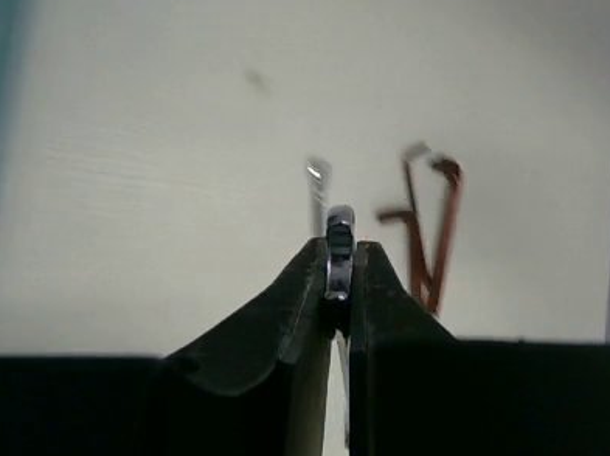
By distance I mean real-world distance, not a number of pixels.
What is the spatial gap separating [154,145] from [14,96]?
77 mm

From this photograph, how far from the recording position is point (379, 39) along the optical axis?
0.468 m

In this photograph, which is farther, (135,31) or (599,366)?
(135,31)

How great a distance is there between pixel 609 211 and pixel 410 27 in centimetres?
44.9

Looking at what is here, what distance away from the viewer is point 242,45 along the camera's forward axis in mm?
391

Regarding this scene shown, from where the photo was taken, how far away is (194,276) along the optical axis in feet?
1.278

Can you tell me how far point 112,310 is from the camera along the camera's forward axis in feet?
1.176

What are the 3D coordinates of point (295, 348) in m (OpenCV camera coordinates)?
(-0.001, 0.017, 0.091)

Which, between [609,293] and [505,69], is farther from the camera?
[609,293]

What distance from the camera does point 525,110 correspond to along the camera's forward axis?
617 mm

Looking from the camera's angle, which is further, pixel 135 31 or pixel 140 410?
pixel 135 31

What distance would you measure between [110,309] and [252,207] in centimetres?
10.9

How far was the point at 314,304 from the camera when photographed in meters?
0.108

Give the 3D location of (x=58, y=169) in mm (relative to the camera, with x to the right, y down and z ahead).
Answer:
(-129, -31, 330)

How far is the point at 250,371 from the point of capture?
7.5 cm

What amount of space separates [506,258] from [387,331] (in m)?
0.566

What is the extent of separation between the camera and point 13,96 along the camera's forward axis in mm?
312

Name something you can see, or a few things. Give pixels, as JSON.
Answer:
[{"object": "thin silver wrench", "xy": [339, 228]}]
